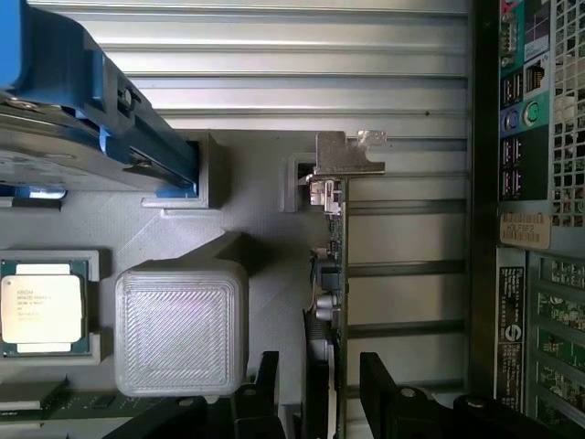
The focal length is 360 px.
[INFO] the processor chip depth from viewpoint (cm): 19
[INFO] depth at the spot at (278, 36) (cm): 22
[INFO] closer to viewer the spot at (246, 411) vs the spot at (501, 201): spot at (246, 411)
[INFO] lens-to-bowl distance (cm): Not found
